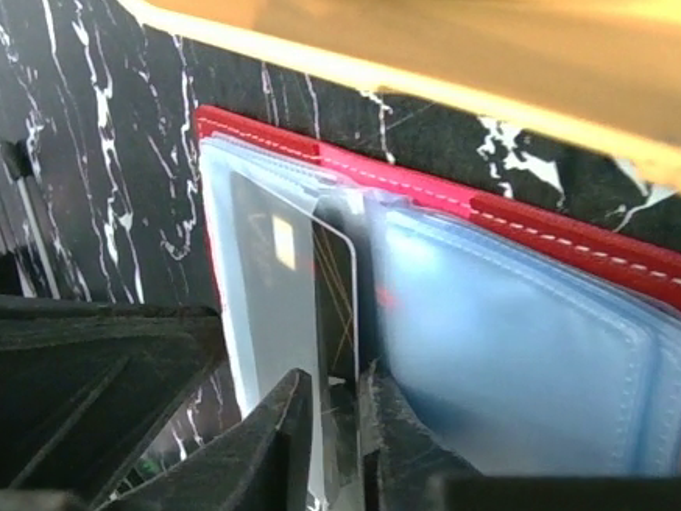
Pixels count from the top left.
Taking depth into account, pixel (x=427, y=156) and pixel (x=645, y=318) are 5cm apart.
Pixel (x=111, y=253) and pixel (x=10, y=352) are 14cm apart.
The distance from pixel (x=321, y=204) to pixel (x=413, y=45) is 8cm.
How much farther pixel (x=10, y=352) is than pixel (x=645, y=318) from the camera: 9cm.
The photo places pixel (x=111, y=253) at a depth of 32cm.
